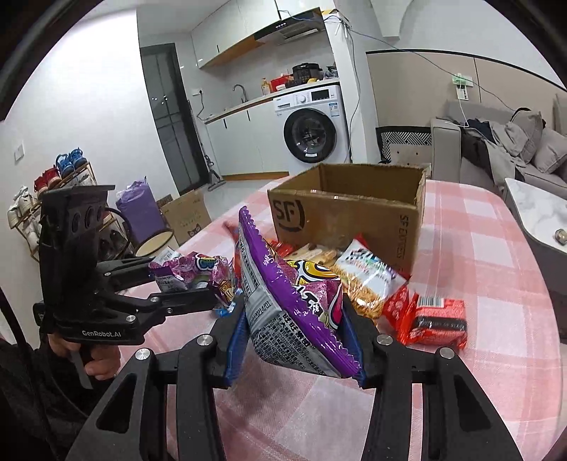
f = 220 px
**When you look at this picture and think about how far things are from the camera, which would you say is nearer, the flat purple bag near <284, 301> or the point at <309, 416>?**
flat purple bag near <284, 301>

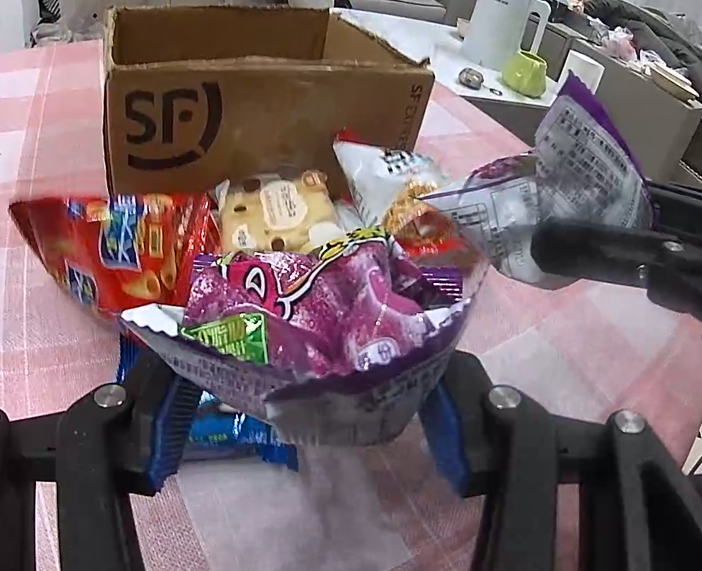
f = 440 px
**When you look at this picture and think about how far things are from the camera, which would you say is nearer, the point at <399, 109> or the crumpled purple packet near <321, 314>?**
crumpled purple packet near <321, 314>

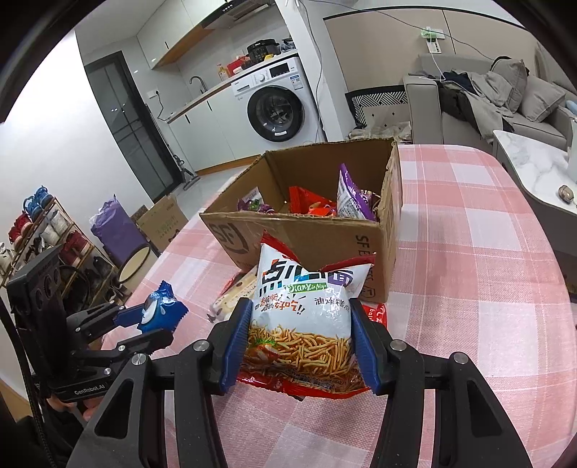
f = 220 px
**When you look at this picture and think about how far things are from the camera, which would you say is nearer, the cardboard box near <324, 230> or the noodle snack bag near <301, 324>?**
noodle snack bag

